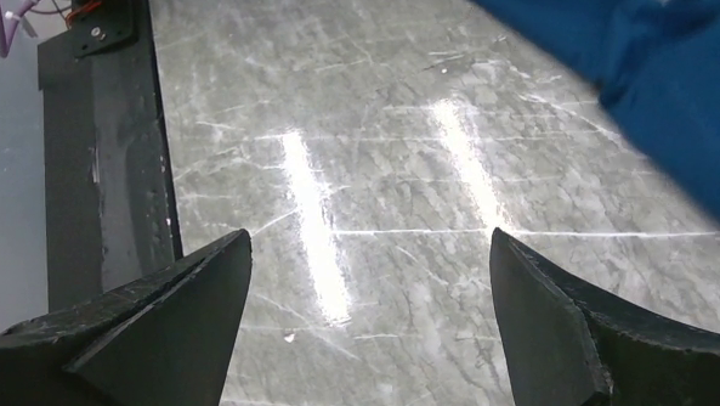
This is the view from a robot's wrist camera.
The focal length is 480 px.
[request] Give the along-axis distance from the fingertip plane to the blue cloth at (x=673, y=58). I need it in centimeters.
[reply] 22.5 centimetres
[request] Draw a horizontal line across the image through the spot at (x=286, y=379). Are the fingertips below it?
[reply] no
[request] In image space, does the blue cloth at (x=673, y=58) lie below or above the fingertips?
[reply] above
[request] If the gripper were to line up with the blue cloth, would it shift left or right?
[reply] right
